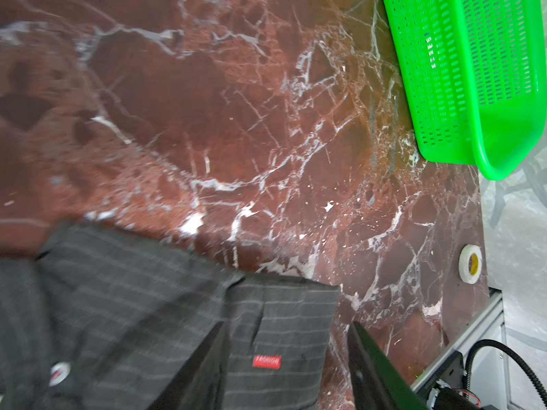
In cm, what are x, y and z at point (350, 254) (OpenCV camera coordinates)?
(10.3, 6.1, 29.9)

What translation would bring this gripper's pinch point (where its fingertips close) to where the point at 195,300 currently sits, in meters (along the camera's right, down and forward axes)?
(-0.068, 0.022, 0.097)

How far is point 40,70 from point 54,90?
0.043 ft

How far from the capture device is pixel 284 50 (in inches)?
9.82

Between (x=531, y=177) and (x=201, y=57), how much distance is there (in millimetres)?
624

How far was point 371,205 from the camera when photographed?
313 millimetres

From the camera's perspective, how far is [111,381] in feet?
0.56

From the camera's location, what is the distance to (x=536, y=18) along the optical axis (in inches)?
12.94

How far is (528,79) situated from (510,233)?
297 mm

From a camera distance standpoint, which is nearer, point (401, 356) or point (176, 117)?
point (176, 117)

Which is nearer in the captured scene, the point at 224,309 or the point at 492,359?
the point at 224,309

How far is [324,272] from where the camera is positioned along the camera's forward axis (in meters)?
0.28

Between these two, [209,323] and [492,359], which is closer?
[209,323]

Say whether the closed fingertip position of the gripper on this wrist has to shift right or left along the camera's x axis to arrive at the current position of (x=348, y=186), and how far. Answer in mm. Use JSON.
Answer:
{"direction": "right", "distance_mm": 93}

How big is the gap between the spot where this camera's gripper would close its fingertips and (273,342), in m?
0.13

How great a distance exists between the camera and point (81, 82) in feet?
0.58

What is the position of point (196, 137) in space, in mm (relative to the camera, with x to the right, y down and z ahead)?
(-68, -57, 213)

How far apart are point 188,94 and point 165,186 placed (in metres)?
0.08

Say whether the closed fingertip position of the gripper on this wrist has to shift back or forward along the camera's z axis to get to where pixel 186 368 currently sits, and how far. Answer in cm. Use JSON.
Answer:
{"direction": "back", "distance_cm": 2.3}

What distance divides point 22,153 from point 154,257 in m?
0.11

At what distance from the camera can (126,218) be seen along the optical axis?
192mm

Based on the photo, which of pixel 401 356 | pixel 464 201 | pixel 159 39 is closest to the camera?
pixel 159 39

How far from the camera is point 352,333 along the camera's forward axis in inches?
3.38

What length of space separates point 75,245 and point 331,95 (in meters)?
0.28

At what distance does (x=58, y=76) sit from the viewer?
173 millimetres

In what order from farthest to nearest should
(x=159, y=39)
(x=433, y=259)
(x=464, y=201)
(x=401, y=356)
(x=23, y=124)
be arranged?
(x=464, y=201) → (x=433, y=259) → (x=401, y=356) → (x=159, y=39) → (x=23, y=124)

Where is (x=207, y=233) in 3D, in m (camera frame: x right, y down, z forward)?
(-0.061, 0.025, 0.219)
